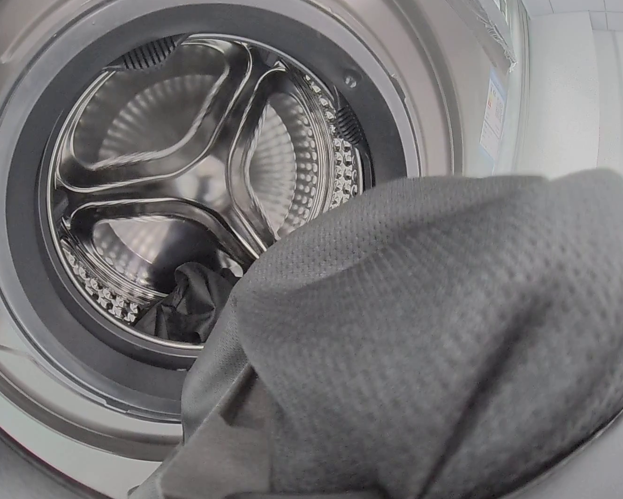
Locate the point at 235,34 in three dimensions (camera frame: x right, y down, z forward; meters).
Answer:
(-0.053, -0.151, 0.127)

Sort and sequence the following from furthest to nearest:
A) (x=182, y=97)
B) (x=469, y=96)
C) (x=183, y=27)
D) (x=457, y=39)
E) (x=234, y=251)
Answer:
(x=234, y=251) → (x=182, y=97) → (x=469, y=96) → (x=457, y=39) → (x=183, y=27)

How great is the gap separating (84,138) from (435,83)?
48.7cm

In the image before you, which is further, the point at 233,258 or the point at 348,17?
the point at 233,258

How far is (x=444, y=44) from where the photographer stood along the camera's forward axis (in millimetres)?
158

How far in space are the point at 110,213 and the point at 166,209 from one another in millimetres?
99

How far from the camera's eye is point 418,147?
0.188 metres

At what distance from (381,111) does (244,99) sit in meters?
0.297

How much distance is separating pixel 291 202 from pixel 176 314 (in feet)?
1.002

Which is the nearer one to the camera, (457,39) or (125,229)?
(457,39)

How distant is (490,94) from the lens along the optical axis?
21.6 cm

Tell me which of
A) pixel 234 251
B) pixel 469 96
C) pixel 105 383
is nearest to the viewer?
pixel 105 383

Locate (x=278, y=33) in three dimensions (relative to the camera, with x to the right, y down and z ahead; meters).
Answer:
(-0.020, -0.140, 0.120)

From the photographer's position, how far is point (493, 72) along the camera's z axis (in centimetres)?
20.8

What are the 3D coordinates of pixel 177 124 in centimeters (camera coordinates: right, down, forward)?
(-21.5, -19.5, 32.3)

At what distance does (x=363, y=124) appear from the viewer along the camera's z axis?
7.49 inches

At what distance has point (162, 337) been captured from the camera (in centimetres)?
24.9

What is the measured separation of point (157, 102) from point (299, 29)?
0.323 metres

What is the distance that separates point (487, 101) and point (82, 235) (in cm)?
61.2

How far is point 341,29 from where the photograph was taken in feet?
0.382

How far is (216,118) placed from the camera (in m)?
0.342

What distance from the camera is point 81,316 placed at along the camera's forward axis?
152 mm
